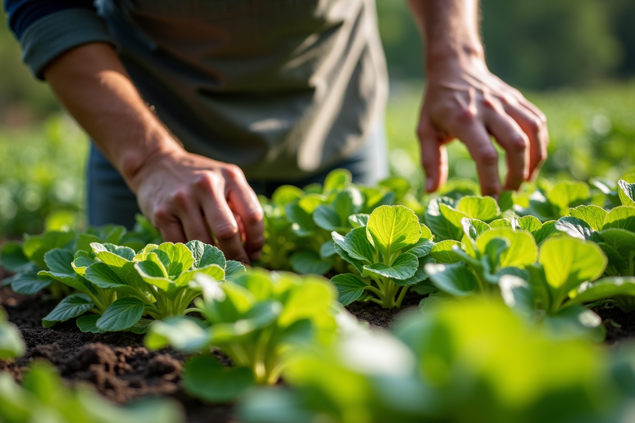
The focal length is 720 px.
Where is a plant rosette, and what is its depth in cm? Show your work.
Location: (134, 283)
Opposite edges: (42, 321), (241, 264)
Size in pixels = sqrt((241 - 42)**2 + (321 - 264)**2) = 207 px
Real size ~ 18.6 cm
Distance = focal length * real size / size in pixels = 720 * 18.6 / 207 = 64.7 cm
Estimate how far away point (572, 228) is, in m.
0.631
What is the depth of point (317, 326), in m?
0.522
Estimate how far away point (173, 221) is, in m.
0.754
